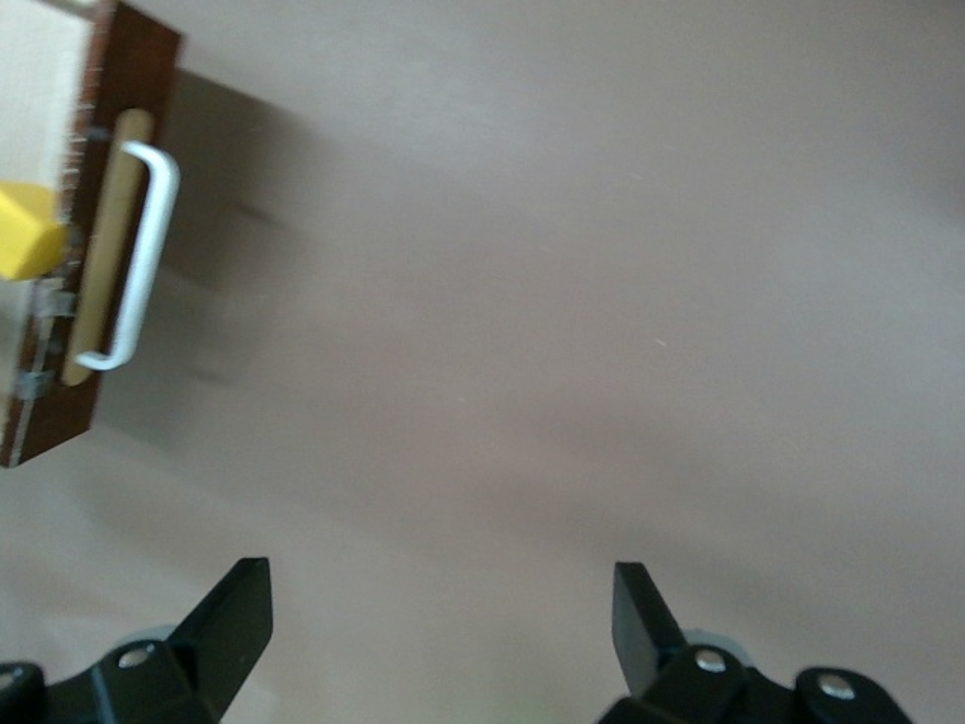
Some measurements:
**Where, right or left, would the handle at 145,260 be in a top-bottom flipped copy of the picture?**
left

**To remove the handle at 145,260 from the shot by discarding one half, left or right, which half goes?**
left

